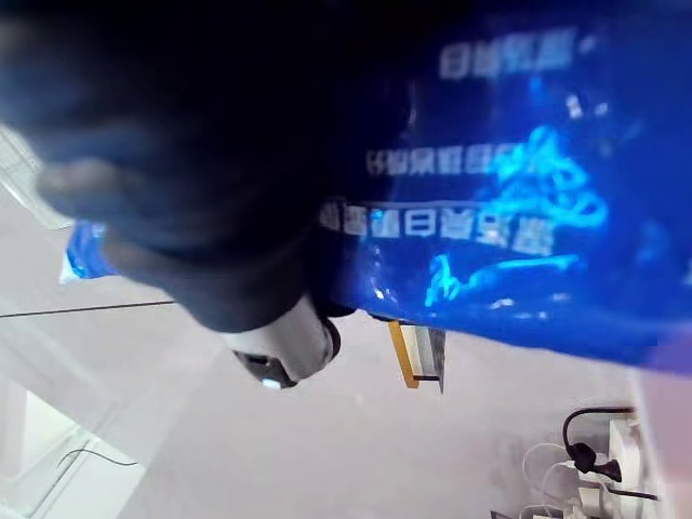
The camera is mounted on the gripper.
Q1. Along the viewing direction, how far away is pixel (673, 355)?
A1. approximately 8.5 cm

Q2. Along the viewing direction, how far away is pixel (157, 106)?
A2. approximately 6.0 cm

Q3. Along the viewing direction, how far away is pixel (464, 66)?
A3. approximately 7.3 cm

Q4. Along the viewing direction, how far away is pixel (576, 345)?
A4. approximately 8.5 cm

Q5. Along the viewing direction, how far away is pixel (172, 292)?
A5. approximately 9.6 cm

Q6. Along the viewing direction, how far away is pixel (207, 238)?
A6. approximately 8.0 cm

